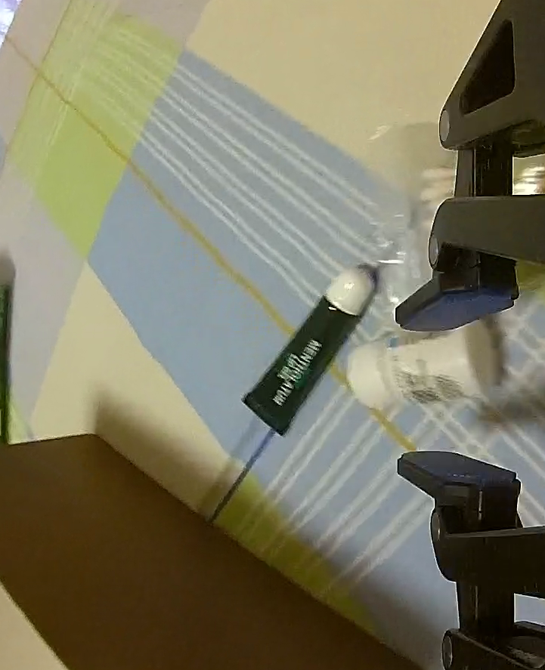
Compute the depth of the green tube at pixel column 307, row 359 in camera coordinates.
About 23.1 cm.
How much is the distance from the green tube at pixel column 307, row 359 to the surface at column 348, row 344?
About 1.8 cm.
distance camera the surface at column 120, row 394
About 32.5 cm.
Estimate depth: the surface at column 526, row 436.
About 18.0 cm.
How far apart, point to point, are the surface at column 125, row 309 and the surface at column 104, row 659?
About 20.1 cm.
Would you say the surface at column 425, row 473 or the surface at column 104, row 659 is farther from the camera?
The surface at column 104, row 659.
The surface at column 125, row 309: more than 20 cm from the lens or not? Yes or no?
Yes.
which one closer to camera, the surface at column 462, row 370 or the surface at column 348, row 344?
The surface at column 462, row 370.
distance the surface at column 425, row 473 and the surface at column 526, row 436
About 9.2 cm.
